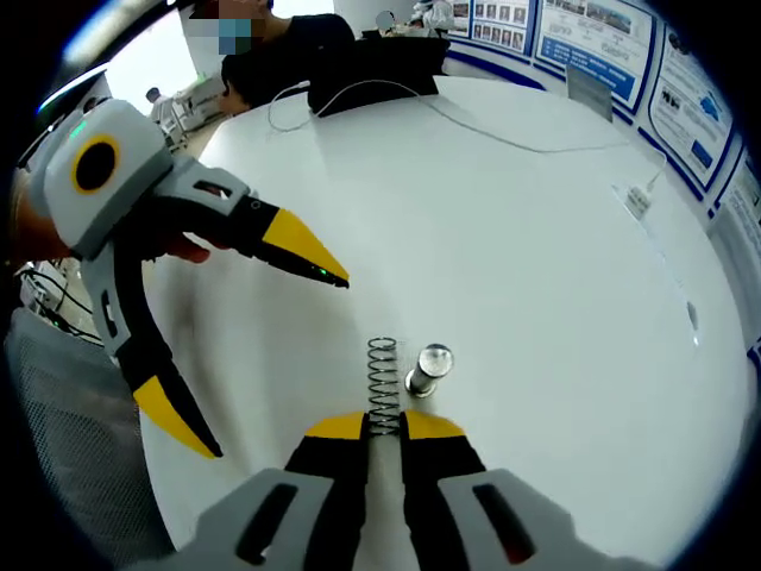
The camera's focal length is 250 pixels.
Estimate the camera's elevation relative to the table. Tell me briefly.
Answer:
The lens's height over the table is 13.7 centimeters.
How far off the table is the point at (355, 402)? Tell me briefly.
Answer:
The point at (355, 402) is 0.0 centimeters above the table.
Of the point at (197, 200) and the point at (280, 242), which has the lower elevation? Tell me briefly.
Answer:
The one that's lower is the point at (280, 242).
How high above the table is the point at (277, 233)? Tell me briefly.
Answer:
Relative to the table, the height of the point at (277, 233) is 5.8 centimeters.
